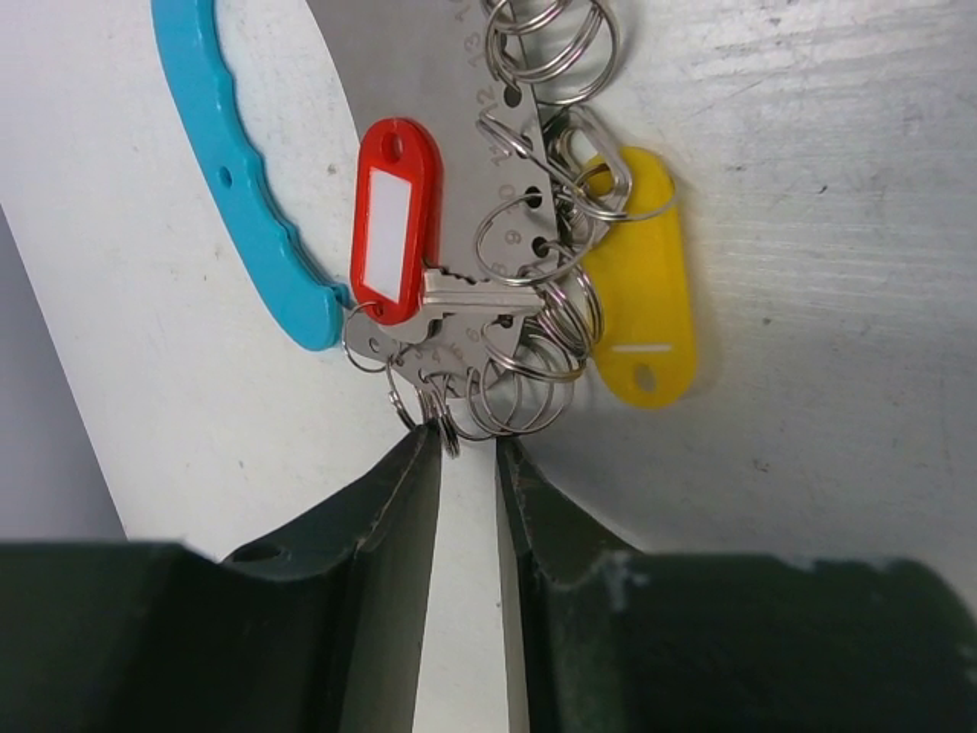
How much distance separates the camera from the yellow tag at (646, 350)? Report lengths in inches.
4.6 inches.
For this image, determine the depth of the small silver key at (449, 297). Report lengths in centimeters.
13.0 centimeters.
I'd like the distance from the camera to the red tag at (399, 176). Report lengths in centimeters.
12.4 centimeters.
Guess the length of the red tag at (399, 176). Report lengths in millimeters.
44 millimeters.
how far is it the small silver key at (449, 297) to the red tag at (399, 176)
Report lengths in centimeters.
2.7 centimeters.
